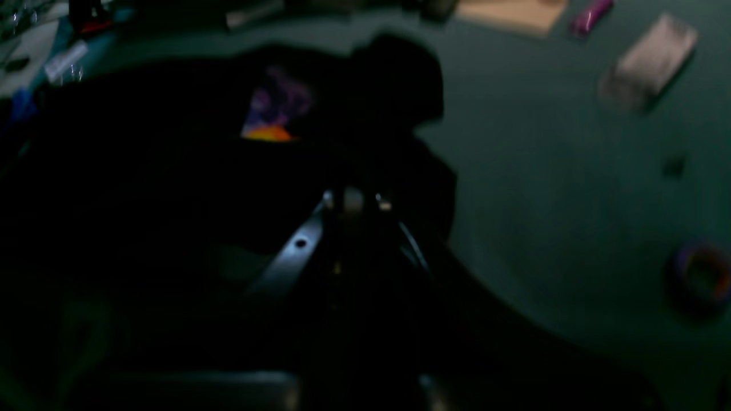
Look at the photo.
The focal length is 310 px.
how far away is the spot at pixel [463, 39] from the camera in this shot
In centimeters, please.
38.3 cm.
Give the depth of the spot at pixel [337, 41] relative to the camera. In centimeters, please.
42.6 cm.
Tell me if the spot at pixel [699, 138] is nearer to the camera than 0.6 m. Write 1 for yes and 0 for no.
1
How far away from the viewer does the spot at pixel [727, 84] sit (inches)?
11.4 in.
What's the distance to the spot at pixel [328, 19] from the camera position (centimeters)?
45.1 cm.
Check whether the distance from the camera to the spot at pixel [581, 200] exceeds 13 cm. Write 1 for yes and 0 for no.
1
